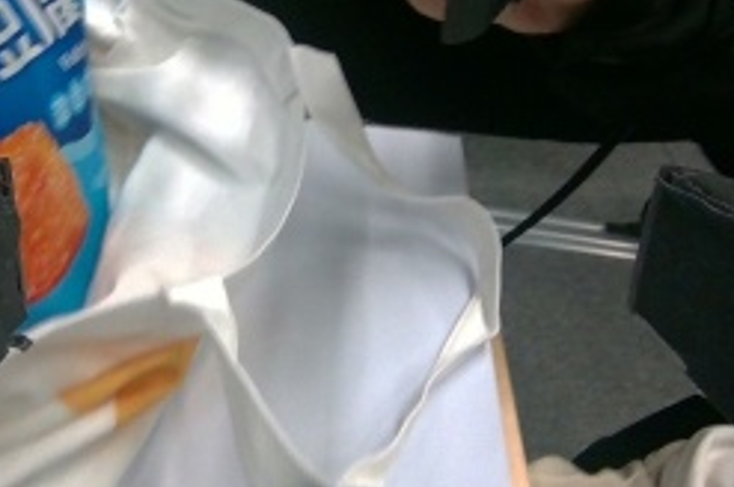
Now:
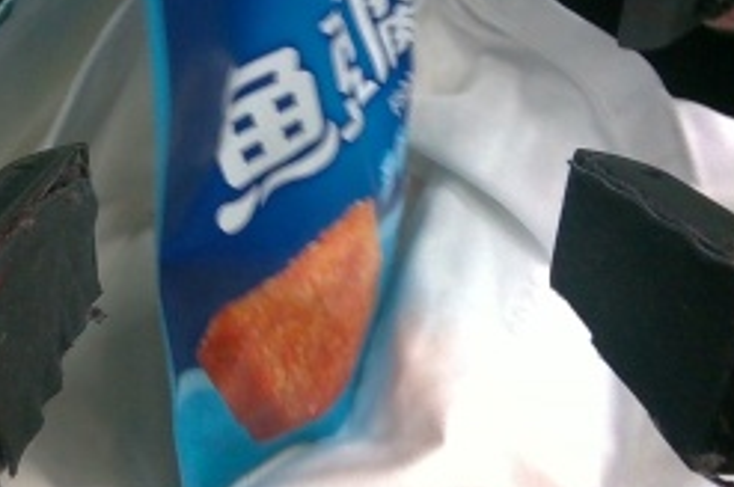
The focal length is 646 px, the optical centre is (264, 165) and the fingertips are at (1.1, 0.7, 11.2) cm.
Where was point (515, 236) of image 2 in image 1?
[209, 166]
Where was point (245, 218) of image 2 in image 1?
out of view
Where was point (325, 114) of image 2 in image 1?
out of view
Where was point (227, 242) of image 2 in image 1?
out of view
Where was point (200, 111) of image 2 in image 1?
out of view
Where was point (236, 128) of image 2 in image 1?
out of view
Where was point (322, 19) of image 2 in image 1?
out of view
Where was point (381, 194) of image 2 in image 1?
[55, 121]
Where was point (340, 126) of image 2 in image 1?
out of view
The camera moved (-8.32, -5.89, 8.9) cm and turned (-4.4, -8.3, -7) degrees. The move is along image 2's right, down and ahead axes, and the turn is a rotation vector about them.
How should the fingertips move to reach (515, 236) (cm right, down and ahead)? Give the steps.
Same point in image 1: (209, 166)
Lens distortion: small
Corrected for the turn = (209, 166) rotated by (4.4, 8.3, 7) degrees = (306, 115)
Disparity in x = 306 - 515 = -209 px
Pixels from centre = 306 - 264 = 42 px
Depth = (focal length * move right - pixels from centre * move ahead) / disparity = (646 * (-8.32) - 42 * 8.9) / (-209) = (-5374.72 - 373.8) / (-209) = -5748.52 / (-209) = 27.5 cm
Right of the camera = (x - centre x) * depth / focal length = (515 - 264) * 27.5 / 646 = 10.7 cm
Down from the camera = (y - centre y) * depth / focal length = (236 - 165) * 27.5 / 646 = 3.0 cm
From the fingertips = (right, down, depth) - fingertips = (10.7, 3.0, 27.5) - (1.1, 0.7, 11.2) = (9.6, 2.3, 16.3) cm
Is that point where the fingertips would close? no
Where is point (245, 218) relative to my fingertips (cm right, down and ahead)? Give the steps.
Same point in image 1: out of view, so can't triangulate
Depth: about 15.5 cm
Right of the camera = (x - centre x) * depth / focal length = (245 - 264) * 15.5 / 646 = -0.5 cm
Down from the camera = (y - centre y) * depth / focal length = (218 - 165) * 15.5 / 646 = 1.3 cm
From the fingertips = (right, down, depth) - fingertips = (-0.5, 1.3, 15.5) - (1.1, 0.7, 11.2) = (-1.6, 0.6, 4.3) cm
Is that point where the fingertips would close? no
